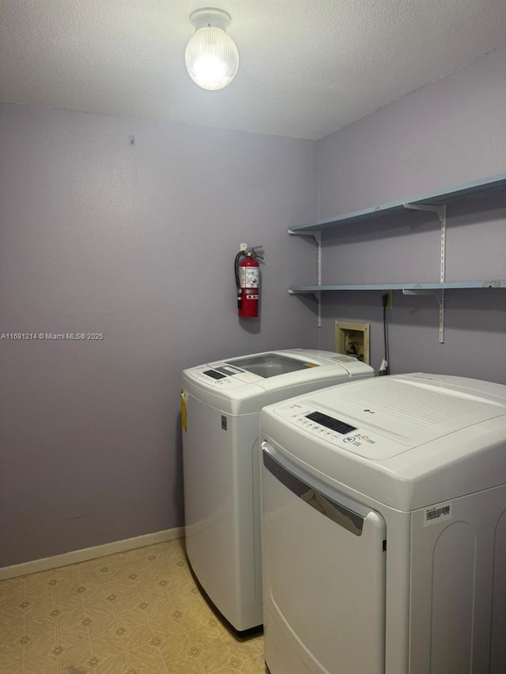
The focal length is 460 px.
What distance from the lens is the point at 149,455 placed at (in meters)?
2.57

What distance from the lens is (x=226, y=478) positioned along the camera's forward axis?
1.85m

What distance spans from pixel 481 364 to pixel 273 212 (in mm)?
1463

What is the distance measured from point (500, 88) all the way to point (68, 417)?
242 centimetres

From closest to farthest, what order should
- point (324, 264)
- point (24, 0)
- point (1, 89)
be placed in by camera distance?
point (24, 0) → point (1, 89) → point (324, 264)

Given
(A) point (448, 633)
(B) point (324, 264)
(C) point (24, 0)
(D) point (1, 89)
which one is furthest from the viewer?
(B) point (324, 264)

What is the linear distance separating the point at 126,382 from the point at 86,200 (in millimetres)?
965

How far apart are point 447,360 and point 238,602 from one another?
1.35 metres

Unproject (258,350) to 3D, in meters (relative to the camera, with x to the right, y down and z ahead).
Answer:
(0.04, 0.08, 2.78)

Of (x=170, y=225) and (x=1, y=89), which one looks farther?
(x=170, y=225)

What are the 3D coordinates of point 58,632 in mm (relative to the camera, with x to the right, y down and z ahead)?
(-834, 1270, 1983)

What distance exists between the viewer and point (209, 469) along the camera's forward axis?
199 cm

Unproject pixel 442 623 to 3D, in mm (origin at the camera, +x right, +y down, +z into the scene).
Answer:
(451, 681, 1099)

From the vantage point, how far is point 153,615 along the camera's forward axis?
206cm

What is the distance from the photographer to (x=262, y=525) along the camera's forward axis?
1.62 meters

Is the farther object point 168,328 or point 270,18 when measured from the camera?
point 168,328

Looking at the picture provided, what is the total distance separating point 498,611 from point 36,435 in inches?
81.9

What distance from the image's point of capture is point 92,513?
247 cm

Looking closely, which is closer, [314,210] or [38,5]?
[38,5]

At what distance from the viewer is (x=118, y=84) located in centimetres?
200

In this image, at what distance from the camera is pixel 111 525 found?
2.52 metres

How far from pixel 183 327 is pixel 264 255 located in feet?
2.14

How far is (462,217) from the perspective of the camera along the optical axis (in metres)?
1.93
